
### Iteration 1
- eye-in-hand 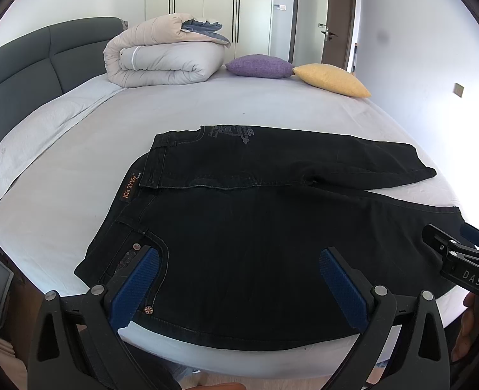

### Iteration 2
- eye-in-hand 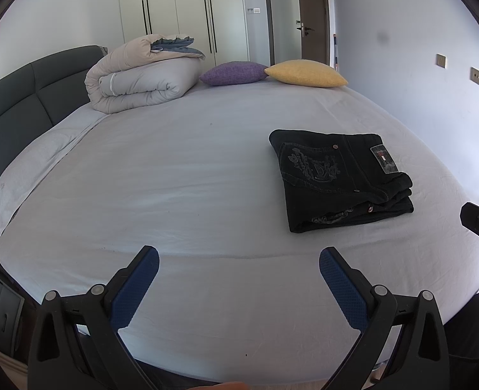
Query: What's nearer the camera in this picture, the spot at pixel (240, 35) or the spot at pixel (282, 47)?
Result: the spot at pixel (240, 35)
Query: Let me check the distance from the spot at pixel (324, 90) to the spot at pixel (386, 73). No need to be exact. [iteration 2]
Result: approximately 161 cm
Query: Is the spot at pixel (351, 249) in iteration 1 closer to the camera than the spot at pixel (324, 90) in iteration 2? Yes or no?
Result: yes
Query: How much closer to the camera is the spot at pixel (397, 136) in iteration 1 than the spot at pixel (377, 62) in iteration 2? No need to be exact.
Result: 106 cm
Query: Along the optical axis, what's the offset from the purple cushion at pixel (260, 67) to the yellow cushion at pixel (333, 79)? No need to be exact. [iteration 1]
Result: approximately -16 cm
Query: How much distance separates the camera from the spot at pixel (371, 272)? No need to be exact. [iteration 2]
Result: approximately 23 cm
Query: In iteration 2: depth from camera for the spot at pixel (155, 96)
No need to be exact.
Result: approximately 99 cm
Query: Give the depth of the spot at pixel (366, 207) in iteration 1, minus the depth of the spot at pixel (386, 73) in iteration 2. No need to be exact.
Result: -122 cm
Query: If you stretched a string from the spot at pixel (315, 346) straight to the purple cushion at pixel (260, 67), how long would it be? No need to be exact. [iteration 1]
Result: approximately 120 cm
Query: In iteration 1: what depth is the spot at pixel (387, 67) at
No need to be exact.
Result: approximately 165 cm
